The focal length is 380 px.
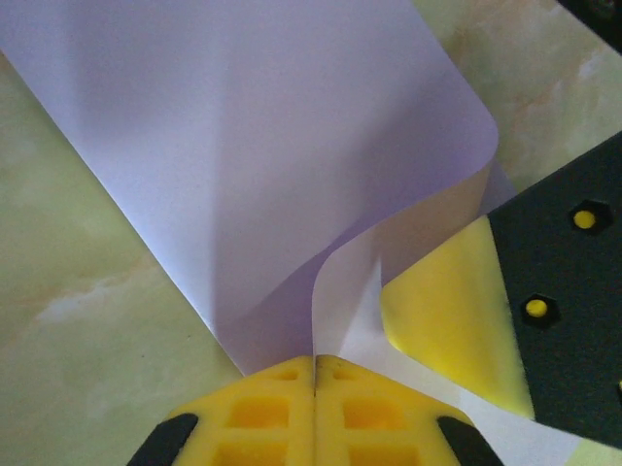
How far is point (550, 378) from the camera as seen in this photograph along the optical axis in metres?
0.063

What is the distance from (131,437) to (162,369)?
0.015m

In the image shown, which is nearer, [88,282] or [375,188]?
[88,282]

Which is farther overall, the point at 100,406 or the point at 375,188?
the point at 375,188

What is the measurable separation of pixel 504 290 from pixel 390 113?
0.062 m

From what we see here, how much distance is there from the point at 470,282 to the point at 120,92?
8.6 cm

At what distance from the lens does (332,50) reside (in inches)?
4.14

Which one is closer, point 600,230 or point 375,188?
point 600,230

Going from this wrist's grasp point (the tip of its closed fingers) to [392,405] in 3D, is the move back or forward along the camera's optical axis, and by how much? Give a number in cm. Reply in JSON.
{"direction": "back", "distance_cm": 2.6}

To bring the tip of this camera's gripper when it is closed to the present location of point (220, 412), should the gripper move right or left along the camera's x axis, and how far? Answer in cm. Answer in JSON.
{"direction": "left", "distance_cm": 1.7}

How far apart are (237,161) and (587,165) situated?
0.071 m

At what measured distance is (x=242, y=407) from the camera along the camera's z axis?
0.071 metres

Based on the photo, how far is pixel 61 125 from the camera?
0.272 ft

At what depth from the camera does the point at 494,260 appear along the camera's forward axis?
0.067 m

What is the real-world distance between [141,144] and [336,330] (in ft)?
0.214

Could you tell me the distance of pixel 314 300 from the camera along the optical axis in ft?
0.318

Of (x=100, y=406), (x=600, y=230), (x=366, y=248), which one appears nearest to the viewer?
(x=600, y=230)

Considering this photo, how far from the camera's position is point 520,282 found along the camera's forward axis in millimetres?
65

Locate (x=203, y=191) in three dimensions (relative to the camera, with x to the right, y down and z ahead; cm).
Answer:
(-2.6, -1.0, 9.1)

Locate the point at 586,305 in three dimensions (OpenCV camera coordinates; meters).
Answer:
(0.044, 0.012, 0.060)

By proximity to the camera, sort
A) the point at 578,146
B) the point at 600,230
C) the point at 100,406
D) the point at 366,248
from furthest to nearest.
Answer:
the point at 578,146
the point at 366,248
the point at 100,406
the point at 600,230

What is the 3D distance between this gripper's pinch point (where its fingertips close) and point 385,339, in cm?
2.0

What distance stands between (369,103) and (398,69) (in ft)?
0.050

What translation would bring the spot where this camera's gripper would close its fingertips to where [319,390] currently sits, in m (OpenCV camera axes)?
(0.000, 0.000, -0.023)

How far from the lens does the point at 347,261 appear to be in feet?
0.328

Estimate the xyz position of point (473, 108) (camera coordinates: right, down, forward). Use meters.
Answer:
(0.051, -0.039, 0.119)

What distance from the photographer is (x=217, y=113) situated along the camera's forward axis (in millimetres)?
94
